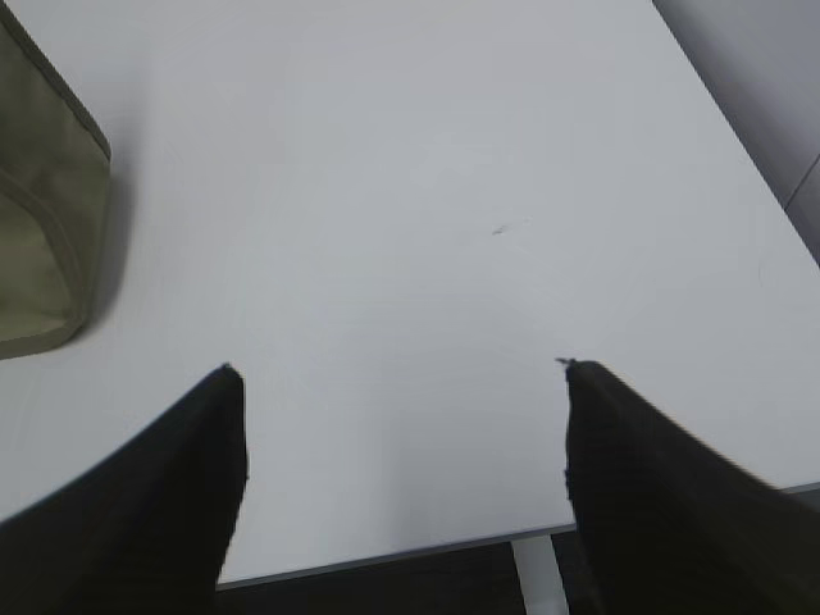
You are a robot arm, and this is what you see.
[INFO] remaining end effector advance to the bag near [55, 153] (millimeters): 297
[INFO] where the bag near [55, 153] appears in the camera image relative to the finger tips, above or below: above
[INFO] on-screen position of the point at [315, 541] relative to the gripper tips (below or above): below
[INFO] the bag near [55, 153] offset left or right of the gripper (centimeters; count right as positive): -21
